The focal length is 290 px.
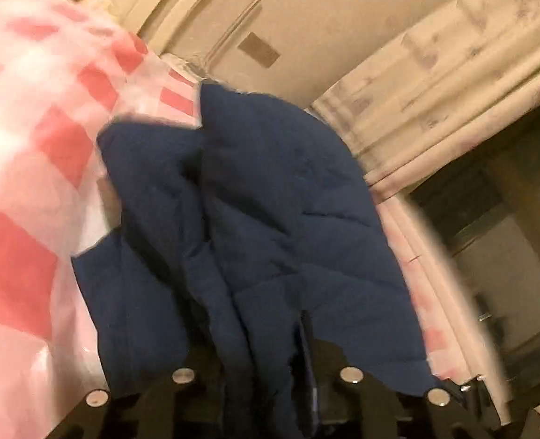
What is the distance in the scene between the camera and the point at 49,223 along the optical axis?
14.7cm

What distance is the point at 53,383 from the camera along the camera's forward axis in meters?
0.102

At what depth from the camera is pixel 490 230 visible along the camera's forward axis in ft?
3.728

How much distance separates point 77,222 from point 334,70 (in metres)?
1.378

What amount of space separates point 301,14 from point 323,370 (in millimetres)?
1308

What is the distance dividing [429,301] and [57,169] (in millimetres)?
856

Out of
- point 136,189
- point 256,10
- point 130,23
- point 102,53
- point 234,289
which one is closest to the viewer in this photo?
point 234,289

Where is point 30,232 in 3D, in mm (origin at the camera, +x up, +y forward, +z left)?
(-3, 129, 142)

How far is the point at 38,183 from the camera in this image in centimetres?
14.6

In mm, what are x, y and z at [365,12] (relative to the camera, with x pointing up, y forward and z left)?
(956, 1022, -427)

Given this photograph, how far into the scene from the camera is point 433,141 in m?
0.780

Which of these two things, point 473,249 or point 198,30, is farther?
point 473,249

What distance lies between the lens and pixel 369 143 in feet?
3.281

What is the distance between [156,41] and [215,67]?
0.288m

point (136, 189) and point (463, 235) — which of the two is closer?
point (136, 189)

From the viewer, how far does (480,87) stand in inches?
29.25

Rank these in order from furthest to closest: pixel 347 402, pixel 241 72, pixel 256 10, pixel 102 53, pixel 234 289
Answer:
1. pixel 241 72
2. pixel 256 10
3. pixel 102 53
4. pixel 234 289
5. pixel 347 402

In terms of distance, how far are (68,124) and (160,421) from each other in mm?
237

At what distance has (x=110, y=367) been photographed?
133 mm

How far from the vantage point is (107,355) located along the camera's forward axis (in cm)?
13.6

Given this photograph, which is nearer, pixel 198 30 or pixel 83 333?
pixel 83 333

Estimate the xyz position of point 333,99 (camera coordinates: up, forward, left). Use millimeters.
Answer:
(490, 1086, -253)

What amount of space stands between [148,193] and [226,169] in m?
0.048
